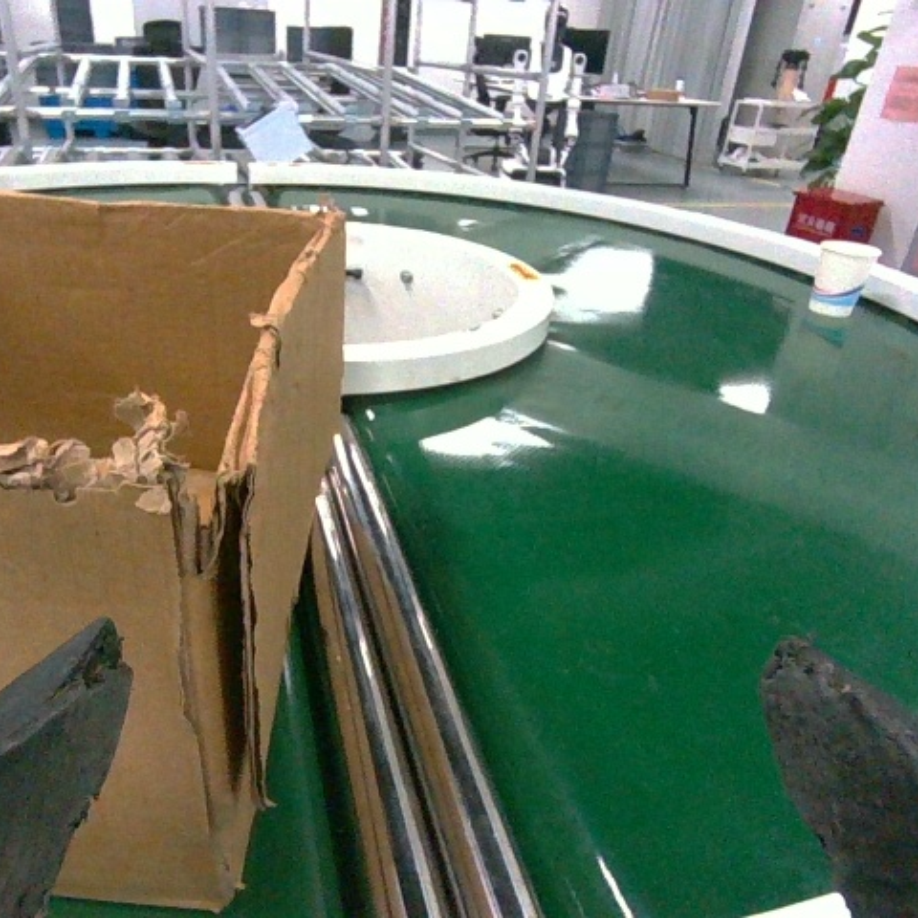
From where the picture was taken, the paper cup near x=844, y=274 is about 98.2 cm away.
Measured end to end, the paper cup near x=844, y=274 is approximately 10.0 cm.
